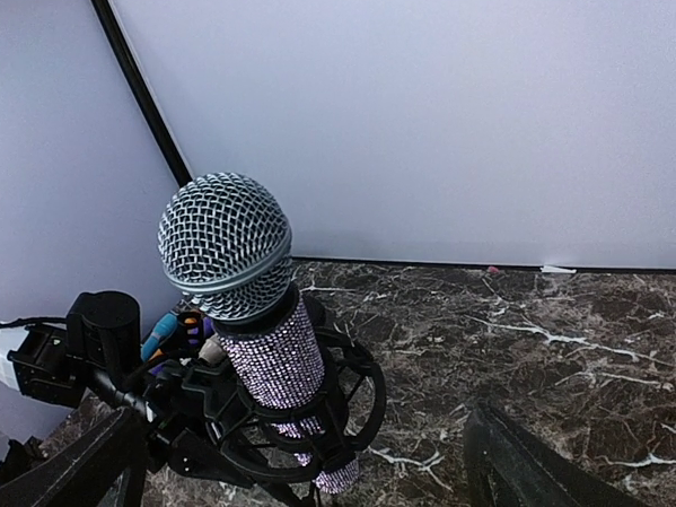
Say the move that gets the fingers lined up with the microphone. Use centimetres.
Aiming the tool tip at the microphone without moving forward requires 2.8 cm left and 2.9 cm up.
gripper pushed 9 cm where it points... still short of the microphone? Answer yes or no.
no
